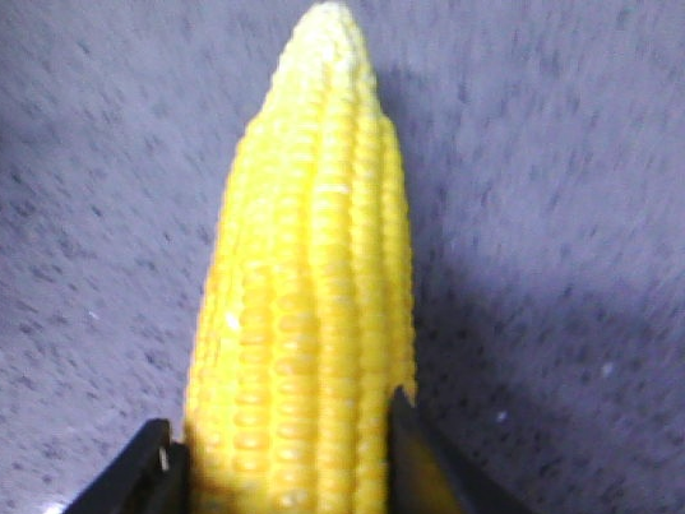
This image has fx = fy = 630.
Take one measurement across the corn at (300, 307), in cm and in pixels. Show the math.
True span ≈ 4.1 cm
Edge pixels: (202, 306), (412, 309)
Span in the image = √((412 − 202)² + (309 − 306)²) = 210 px
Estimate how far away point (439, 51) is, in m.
0.20
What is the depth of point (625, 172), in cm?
18.0
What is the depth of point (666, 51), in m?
0.19
